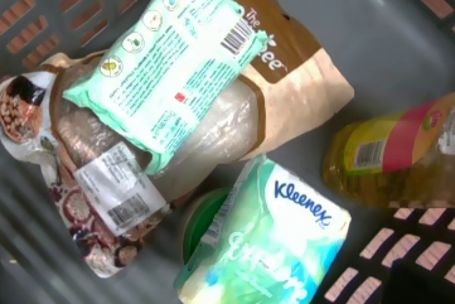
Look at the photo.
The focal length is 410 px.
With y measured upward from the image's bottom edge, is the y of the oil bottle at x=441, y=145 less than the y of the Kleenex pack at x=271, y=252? no
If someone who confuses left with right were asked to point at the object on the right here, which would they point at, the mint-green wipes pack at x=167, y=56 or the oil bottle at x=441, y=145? the mint-green wipes pack
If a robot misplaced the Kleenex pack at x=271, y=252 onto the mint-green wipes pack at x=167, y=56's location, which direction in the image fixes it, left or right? right
